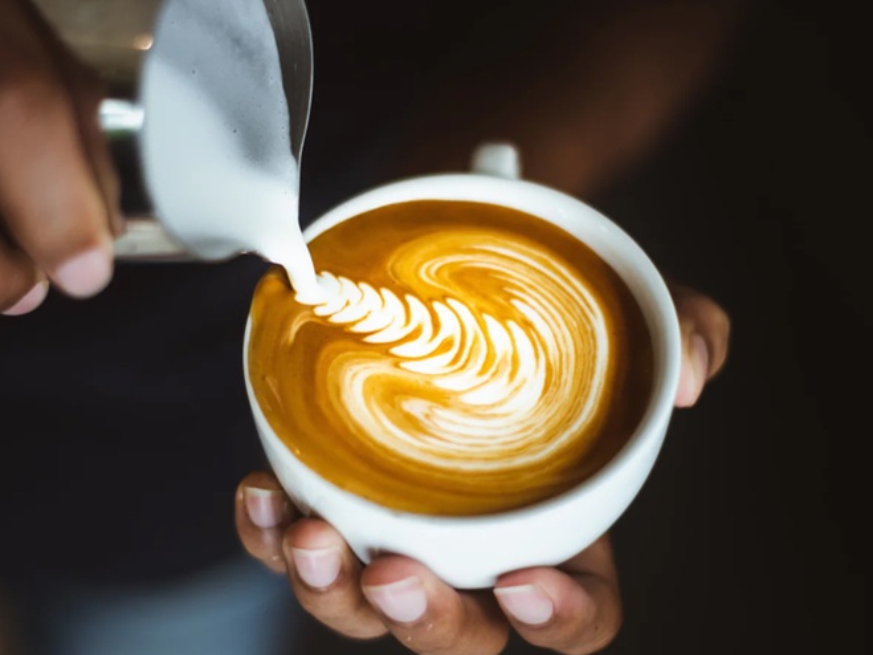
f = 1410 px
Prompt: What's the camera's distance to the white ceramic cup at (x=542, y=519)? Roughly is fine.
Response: 13 inches

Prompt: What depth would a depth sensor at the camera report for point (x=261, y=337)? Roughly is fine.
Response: 15 inches

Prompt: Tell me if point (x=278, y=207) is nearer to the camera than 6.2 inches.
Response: no

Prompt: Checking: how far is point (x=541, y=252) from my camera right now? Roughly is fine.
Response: 15 inches

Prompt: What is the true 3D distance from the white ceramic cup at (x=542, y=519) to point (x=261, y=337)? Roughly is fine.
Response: 4 inches

